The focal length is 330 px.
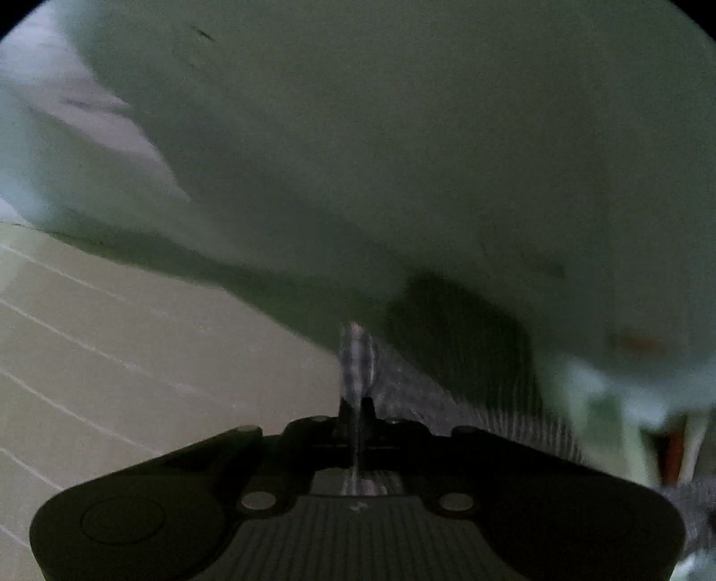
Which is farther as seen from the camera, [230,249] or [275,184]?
[230,249]

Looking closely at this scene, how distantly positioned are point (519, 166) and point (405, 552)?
0.129m

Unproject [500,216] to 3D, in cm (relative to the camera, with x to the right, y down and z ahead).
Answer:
(6.3, -4.7, 13.5)

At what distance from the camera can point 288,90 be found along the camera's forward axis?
0.103 metres

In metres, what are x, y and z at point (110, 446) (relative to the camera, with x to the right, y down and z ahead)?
(-0.143, 0.071, 0.144)

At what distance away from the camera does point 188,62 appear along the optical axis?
0.302 ft

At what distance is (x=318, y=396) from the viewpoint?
0.230m

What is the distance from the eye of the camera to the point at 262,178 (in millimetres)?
147

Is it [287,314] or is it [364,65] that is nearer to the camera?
[364,65]

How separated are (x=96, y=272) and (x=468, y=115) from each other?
26.3 cm

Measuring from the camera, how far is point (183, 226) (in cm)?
18.4

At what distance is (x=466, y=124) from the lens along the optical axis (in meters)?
0.101

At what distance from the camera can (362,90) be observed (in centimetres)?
9.9

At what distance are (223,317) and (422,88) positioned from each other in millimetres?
200

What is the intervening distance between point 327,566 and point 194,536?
0.081 feet

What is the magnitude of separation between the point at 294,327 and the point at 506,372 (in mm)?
189

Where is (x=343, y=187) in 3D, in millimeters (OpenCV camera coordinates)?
(-7, -61, 145)

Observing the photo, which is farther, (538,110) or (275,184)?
(275,184)

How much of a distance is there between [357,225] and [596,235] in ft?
0.390

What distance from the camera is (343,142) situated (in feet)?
0.400

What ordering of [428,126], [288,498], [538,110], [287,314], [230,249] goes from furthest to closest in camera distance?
1. [287,314]
2. [230,249]
3. [428,126]
4. [538,110]
5. [288,498]

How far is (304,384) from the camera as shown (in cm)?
23.2

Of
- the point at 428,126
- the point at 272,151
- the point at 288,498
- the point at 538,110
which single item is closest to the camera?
the point at 288,498
